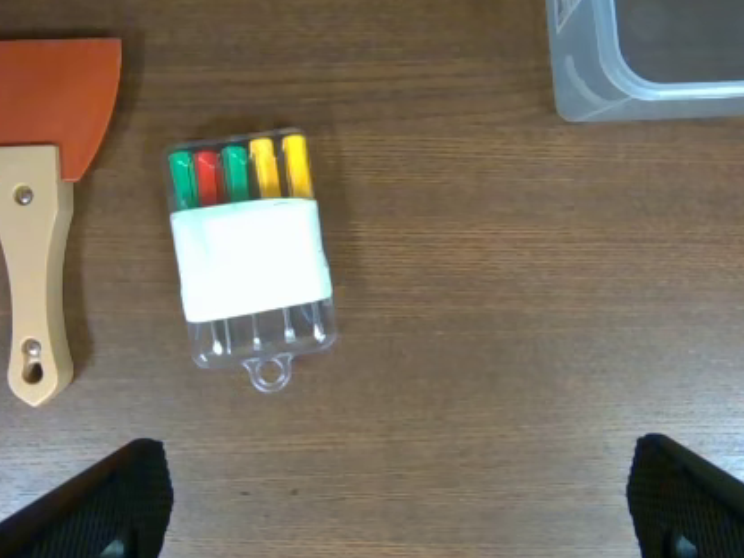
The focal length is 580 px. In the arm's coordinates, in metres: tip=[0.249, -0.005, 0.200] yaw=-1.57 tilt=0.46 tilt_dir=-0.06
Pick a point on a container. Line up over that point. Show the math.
Container: pixel (242, 188)
Spot straight below the gripper: (390, 327)
Error right in the picture ≈ -0.074 m
Error up in the picture ≈ 0.071 m
Picture right, in the arm's axes = (cos(yaw), sin(yaw)) = (cos(-1.57), sin(-1.57)) = (0.001, -1.000)
Picture up, in the arm's axes = (-sin(yaw), cos(yaw)) = (1.000, 0.001)
Move = error right × picture right + error up × picture up = -0.074 × (0.001, -1.000) + 0.071 × (1.000, 0.001) = (0.071, 0.074) m
Goal = tip + move = (0.249, -0.005) + (0.071, 0.074) = (0.320, 0.069) m
Distance to move = √(0.071² + 0.074²) = 0.103 m
Already lined up (within 0.02 m)? 0.103 ≥ 0.02, so no
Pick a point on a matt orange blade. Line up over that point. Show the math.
Matt orange blade: pixel (22, 92)
Spot straight below the gripper: (390, 327)
Error right in the picture ≈ -0.183 m
Error up in the picture ≈ 0.118 m
Picture right, in the arm's axes = (cos(yaw), sin(yaw)) = (cos(-1.57), sin(-1.57)) = (0.001, -1.000)
Picture up, in the arm's axes = (-sin(yaw), cos(yaw)) = (1.000, 0.001)
Move = error right × picture right + error up × picture up = -0.183 × (0.001, -1.000) + 0.118 × (1.000, 0.001) = (0.118, 0.183) m
Goal = tip + move = (0.249, -0.005) + (0.118, 0.183) = (0.367, 0.178) m
Distance to move = √(0.118² + 0.183²) = 0.218 m
Already lined up (within 0.02 m)? 0.218 ≥ 0.02, so no
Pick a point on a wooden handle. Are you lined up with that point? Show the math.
Wooden handle: pixel (31, 195)
Spot straight below the gripper: (390, 327)
Error right in the picture ≈ -0.178 m
Error up in the picture ≈ 0.066 m
Picture right, in the arm's axes = (cos(yaw), sin(yaw)) = (cos(-1.57), sin(-1.57)) = (0.001, -1.000)
Picture up, in the arm's axes = (-sin(yaw), cos(yaw)) = (1.000, 0.001)
Move = error right × picture right + error up × picture up = -0.178 × (0.001, -1.000) + 0.066 × (1.000, 0.001) = (0.066, 0.178) m
Goal = tip + move = (0.249, -0.005) + (0.066, 0.178) = (0.315, 0.173) m
Distance to move = √(0.066² + 0.178²) = 0.190 m
Lined up (within 0.02 m)? 0.190 ≥ 0.02, so no
